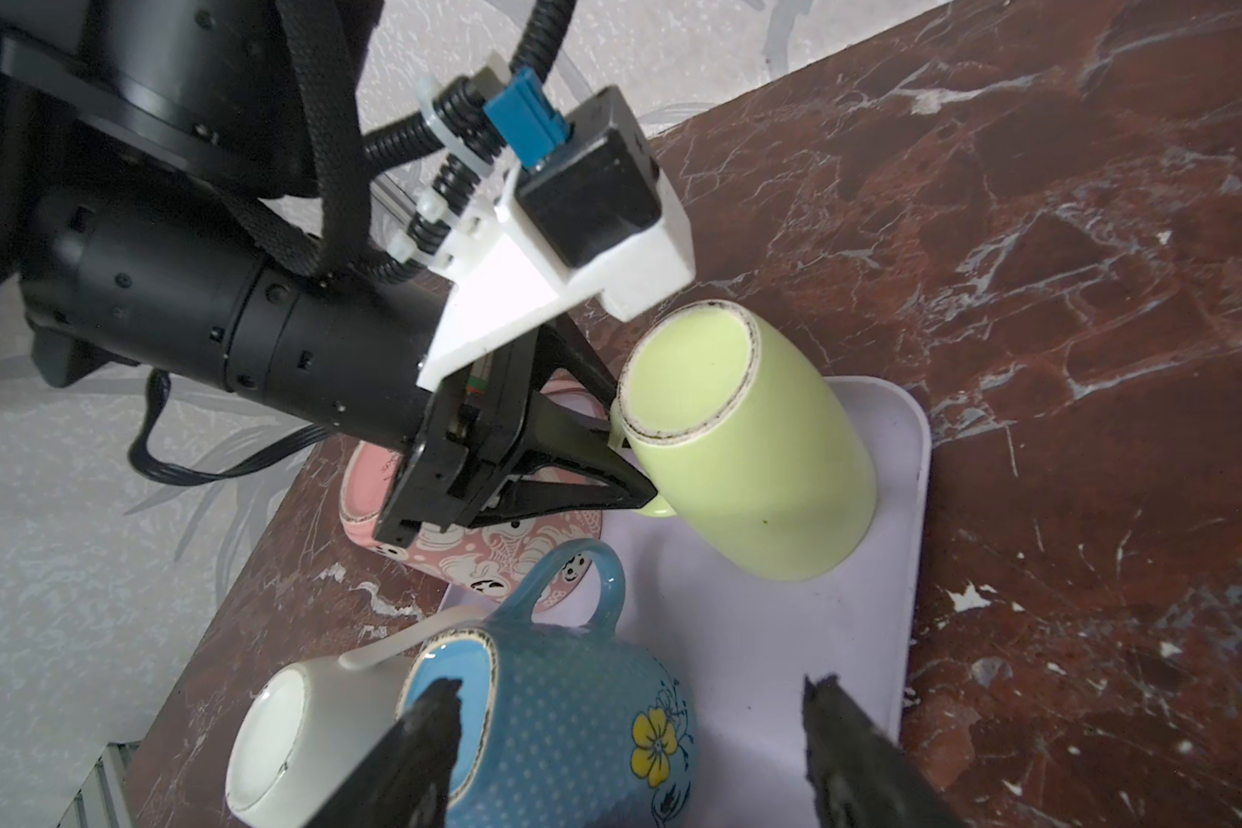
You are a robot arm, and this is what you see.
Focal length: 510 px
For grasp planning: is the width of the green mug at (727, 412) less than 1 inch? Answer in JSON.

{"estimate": false}

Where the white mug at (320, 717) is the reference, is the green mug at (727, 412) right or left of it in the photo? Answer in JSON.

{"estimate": "right"}

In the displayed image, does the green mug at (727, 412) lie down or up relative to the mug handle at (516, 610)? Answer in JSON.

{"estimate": "up"}

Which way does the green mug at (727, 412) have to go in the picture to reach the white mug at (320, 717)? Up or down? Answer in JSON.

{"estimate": "down"}

